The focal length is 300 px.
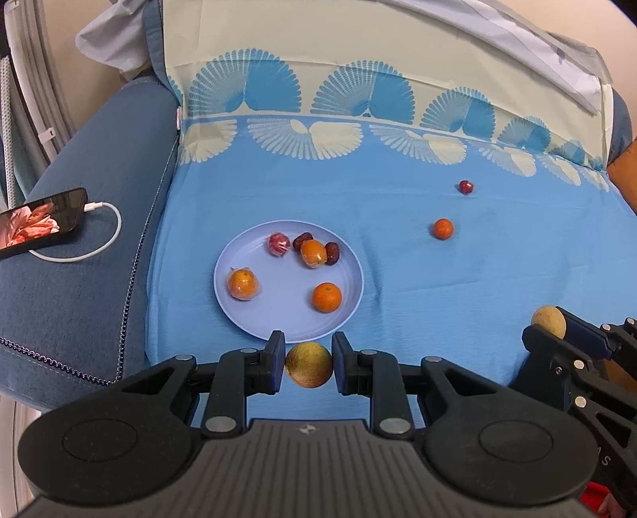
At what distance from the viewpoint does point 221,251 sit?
43.8 centimetres

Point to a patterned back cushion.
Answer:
(358,92)

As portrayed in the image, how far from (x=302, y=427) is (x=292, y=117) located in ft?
2.369

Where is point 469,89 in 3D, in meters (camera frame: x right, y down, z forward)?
(0.452, -0.499, 0.642)

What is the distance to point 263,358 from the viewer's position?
0.108 metres

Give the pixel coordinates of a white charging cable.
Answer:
[120, 224]

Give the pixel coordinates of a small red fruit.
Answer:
(465,186)

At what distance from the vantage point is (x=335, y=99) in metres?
0.646

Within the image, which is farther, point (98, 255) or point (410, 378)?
point (98, 255)

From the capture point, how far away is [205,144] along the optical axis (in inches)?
24.22

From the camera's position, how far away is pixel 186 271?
40.4cm

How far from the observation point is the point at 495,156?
2.316ft

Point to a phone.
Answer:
(40, 221)

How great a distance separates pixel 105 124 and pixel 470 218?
729mm

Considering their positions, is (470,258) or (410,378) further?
(470,258)

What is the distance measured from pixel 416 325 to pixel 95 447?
1.304 feet

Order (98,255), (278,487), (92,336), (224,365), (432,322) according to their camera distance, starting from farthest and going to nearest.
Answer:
(432,322) > (98,255) > (92,336) > (224,365) > (278,487)

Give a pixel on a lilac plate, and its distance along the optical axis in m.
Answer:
[279,315], 0.380 m

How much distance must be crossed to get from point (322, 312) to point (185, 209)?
0.298 metres

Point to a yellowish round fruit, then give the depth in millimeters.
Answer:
[309,365], 128 millimeters

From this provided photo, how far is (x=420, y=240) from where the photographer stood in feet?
1.595

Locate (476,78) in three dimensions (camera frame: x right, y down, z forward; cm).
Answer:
(47.2, -53.1, 61.6)

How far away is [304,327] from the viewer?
371mm
